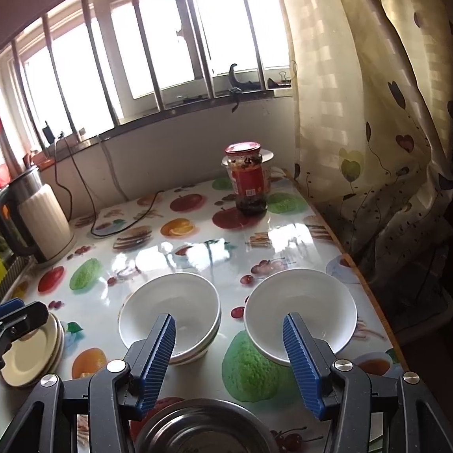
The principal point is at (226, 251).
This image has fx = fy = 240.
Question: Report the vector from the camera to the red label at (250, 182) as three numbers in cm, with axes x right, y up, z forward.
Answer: [4.3, 13.5, 43.4]

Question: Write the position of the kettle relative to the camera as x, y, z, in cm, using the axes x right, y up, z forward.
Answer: [-44.9, 9.7, 43.2]

